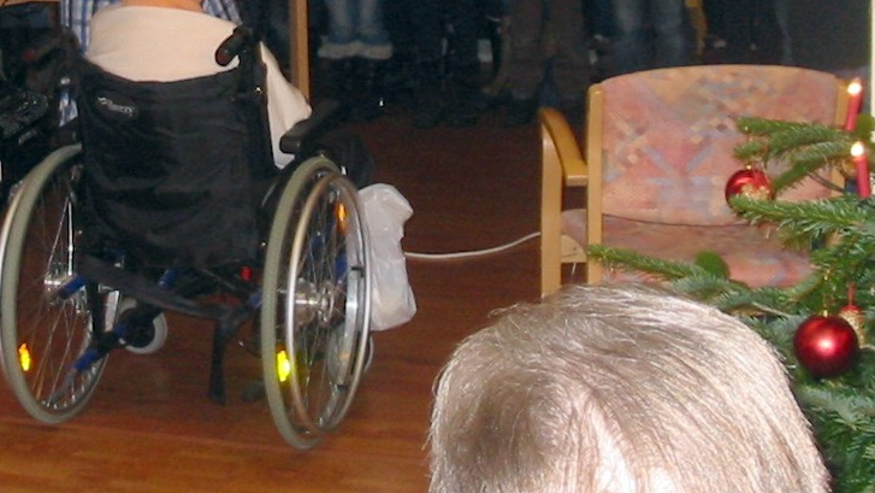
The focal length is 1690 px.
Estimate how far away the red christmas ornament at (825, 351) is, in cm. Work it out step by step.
Edge pixels: (793, 347), (858, 347)
Actual size ≈ 6.9 cm
Apparent size = 858 - 793 = 65 px
Depth = focal length * actual size / apparent size = 1690 * 6.9 / 65 = 179.4 cm
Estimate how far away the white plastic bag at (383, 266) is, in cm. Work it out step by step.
Edge pixels: (382, 183), (395, 328)
Actual size ≈ 35.1 cm
Apparent size = sqrt((395 - 382)^2 + (328 - 183)^2) = 146 px
Depth = focal length * actual size / apparent size = 1690 * 35.1 / 146 = 406.3 cm
